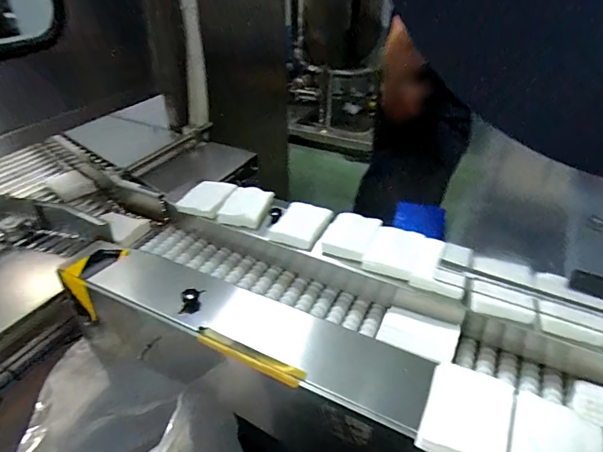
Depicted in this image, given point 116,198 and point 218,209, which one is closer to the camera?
point 218,209

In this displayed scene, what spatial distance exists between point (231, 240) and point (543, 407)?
1.687ft

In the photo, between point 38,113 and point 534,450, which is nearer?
point 534,450

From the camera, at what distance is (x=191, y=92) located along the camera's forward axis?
41.10 inches

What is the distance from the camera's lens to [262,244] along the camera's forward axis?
716mm

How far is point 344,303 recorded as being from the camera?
0.64m

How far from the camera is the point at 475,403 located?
418 mm

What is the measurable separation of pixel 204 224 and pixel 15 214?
342mm

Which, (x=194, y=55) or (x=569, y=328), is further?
(x=194, y=55)

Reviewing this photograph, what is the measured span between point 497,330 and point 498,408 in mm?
199

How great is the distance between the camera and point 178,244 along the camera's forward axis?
2.495 feet

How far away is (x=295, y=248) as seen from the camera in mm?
653

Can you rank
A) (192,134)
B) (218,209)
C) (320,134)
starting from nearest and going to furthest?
(218,209) → (192,134) → (320,134)

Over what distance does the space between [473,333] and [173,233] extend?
54.8 cm

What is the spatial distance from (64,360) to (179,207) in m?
0.37

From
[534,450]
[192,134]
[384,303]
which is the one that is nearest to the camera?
[534,450]

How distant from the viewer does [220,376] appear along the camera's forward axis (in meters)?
0.66

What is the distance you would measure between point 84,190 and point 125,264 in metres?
0.35

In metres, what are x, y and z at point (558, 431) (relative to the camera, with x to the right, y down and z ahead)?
(0.248, 0.198, 0.393)

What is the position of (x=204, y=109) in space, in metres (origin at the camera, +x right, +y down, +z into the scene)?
(-0.276, -0.331, 1.159)

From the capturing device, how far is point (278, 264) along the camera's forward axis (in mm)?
708

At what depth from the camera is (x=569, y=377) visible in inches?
20.56

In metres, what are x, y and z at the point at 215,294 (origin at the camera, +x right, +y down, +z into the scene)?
(-0.120, 0.095, 0.566)
